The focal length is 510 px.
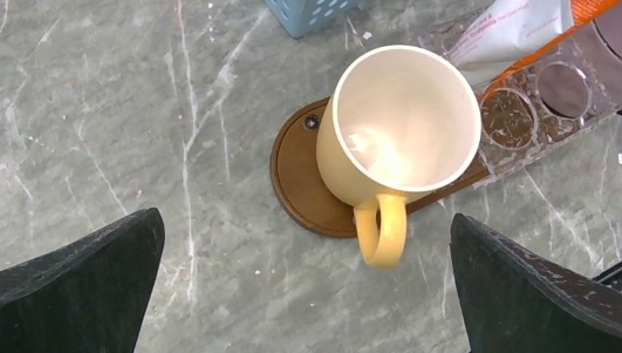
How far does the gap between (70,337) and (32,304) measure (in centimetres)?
1.6

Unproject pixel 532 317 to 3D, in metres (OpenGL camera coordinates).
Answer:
(0.041, -0.026, -0.092)

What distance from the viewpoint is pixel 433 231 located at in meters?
0.38

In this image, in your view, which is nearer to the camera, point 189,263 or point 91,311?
point 91,311

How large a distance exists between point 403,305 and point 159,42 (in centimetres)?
26.7

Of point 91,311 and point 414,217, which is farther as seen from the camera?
point 414,217

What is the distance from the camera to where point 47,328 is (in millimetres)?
91

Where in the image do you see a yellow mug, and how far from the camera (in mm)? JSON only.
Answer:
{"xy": [404, 120], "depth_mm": 326}

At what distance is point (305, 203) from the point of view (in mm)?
345

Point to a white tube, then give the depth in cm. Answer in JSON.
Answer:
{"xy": [521, 4], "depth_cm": 24.6}

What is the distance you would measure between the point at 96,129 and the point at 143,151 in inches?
1.43

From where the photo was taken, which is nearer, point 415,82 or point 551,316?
point 551,316

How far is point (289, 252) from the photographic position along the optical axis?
14.29 inches

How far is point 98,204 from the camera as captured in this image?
1.147 feet

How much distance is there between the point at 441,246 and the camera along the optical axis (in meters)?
0.38

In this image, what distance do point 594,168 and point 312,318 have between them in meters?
0.27

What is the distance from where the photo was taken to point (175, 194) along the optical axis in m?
0.36

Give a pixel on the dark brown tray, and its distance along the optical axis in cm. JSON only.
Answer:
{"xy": [299, 168], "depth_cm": 35.0}

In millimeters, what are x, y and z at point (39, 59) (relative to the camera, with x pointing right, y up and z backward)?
(-196, 85, -366)

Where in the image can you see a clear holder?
(534, 103)

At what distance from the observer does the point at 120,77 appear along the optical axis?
0.37 m
